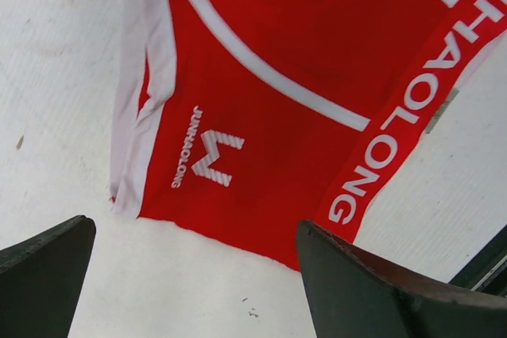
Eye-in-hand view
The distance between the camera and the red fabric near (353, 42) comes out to 22.0 cm.
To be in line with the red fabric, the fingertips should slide 9.9 cm to the right.
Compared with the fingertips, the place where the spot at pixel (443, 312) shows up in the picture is lower.
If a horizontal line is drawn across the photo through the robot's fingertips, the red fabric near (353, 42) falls above it.
